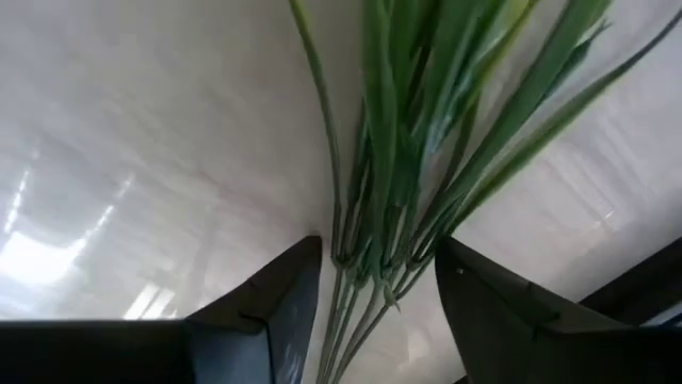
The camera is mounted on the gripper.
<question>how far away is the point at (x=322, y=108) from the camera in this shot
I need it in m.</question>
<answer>0.080 meters</answer>
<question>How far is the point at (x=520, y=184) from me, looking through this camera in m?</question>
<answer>0.097 meters</answer>
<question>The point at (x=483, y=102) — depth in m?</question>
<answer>0.088 meters</answer>
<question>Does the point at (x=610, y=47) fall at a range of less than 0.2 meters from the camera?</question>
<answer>Yes</answer>
